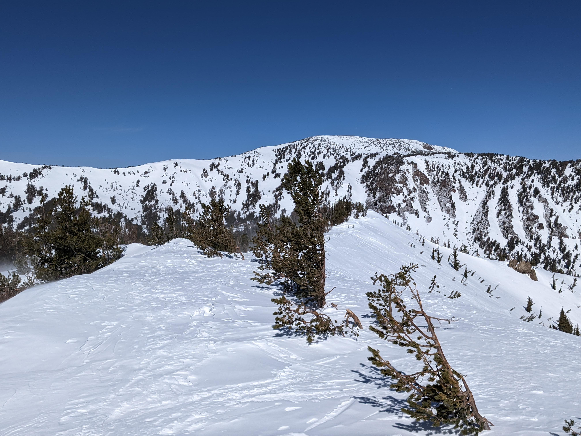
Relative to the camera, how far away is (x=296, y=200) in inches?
329

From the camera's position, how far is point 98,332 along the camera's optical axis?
6031 mm

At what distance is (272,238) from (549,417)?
959 centimetres

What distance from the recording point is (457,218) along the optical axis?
6869 centimetres

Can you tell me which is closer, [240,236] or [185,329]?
[185,329]

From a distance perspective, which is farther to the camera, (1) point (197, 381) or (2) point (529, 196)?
(2) point (529, 196)

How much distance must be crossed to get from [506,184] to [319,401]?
8702 cm

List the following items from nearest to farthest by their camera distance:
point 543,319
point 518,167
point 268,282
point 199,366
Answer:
point 199,366 → point 268,282 → point 543,319 → point 518,167

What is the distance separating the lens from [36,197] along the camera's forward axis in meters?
74.4

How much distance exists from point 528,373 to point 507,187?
83.1m

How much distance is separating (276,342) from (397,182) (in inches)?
2826

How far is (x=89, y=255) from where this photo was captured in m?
15.9

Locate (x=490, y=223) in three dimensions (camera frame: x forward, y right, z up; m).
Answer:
(66.25, 44.08, -1.29)

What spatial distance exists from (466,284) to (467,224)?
57.0m

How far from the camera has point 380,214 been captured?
37062 millimetres

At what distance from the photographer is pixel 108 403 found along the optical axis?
3.90 m

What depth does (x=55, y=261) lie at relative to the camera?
1495 cm

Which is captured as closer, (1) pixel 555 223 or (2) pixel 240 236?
(2) pixel 240 236

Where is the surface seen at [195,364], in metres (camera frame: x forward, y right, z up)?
(4.90, -1.56, -2.40)

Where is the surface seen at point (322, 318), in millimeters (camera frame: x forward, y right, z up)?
(6277, 676, -2103)

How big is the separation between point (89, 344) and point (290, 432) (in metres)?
4.35

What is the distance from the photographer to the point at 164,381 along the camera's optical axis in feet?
14.5

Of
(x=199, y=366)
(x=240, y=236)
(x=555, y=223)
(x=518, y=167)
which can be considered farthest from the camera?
(x=518, y=167)
